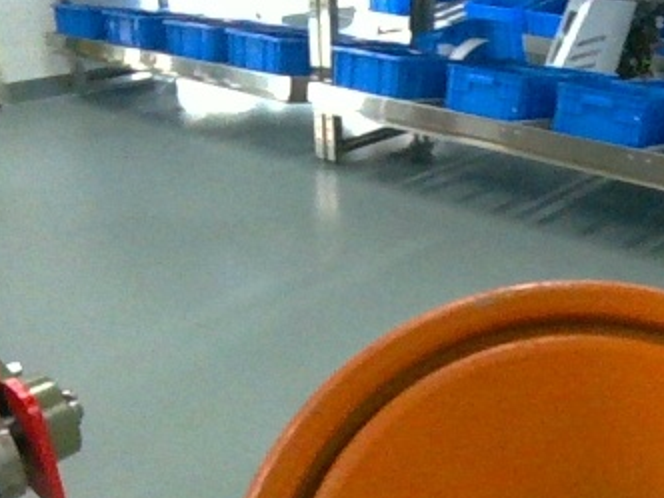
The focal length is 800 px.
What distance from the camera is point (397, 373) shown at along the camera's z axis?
7.8 cm

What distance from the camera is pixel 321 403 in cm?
7.8

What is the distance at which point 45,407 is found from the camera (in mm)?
564

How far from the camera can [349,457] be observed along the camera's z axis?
7.8 cm
